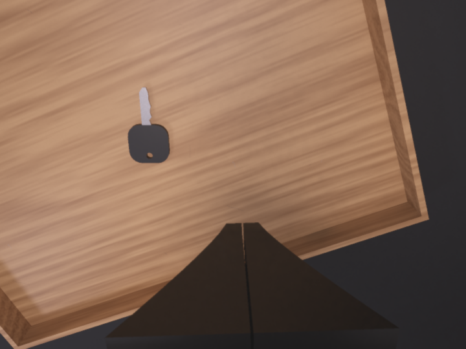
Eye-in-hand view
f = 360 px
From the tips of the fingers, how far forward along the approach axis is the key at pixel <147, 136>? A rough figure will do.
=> 9 cm
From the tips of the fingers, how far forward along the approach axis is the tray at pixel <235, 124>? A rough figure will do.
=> 9 cm
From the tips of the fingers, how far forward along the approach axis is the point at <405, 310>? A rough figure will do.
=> 10 cm
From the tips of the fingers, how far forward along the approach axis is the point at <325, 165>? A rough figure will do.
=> 9 cm
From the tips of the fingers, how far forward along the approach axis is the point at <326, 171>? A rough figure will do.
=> 9 cm
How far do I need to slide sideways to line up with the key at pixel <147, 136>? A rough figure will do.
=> left 6 cm
